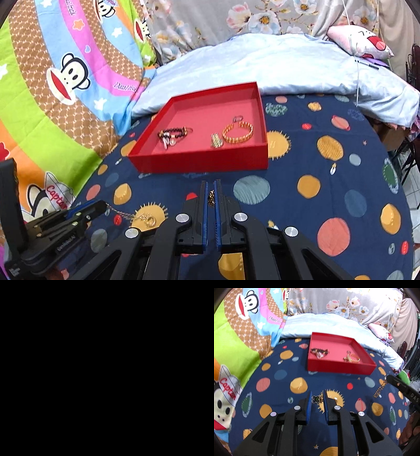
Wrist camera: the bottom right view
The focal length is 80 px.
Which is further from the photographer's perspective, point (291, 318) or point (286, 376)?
point (291, 318)

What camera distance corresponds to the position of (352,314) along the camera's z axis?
34.20 inches

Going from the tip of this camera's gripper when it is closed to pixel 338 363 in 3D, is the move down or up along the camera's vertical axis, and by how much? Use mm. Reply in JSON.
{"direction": "up", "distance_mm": 59}

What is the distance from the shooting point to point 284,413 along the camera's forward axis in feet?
0.21

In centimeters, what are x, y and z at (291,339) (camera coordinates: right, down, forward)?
(-14.2, -17.9, 39.8)

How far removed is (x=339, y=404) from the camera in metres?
0.18

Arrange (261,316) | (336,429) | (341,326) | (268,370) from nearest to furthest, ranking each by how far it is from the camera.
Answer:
(336,429) < (268,370) < (261,316) < (341,326)

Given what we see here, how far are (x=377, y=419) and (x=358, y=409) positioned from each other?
0.245 feet

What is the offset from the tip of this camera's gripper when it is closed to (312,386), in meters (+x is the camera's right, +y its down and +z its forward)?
(-0.013, 0.005, 0.075)

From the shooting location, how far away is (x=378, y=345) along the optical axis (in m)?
0.48

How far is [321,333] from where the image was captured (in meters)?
0.38

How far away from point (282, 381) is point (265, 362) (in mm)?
124

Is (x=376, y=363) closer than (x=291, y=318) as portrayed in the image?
Yes

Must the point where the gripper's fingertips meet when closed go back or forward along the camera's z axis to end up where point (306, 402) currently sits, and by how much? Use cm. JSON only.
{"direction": "back", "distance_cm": 4.8}

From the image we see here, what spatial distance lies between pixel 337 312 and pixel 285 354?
1075mm

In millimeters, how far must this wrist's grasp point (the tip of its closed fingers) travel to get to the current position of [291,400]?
80

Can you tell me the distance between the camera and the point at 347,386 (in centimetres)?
21.6

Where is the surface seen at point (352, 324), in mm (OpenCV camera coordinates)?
(457, -608, 826)

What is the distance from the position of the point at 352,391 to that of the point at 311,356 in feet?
0.62

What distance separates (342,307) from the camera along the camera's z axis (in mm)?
807

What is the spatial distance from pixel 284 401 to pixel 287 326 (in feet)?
1.63

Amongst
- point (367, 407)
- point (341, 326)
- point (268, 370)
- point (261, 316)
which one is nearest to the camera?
point (367, 407)

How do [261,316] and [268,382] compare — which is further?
[261,316]

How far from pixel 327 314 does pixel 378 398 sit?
1.15m

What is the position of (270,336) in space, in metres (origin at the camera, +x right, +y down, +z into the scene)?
(-0.223, -0.166, 0.303)

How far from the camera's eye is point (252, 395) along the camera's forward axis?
0.16 m

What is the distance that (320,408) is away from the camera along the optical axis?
16.7 centimetres
